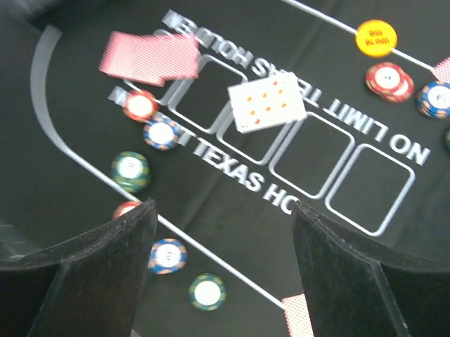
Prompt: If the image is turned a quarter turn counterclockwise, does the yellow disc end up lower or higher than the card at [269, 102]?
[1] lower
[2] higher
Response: [2]

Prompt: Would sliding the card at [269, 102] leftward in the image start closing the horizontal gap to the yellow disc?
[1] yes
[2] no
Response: [2]

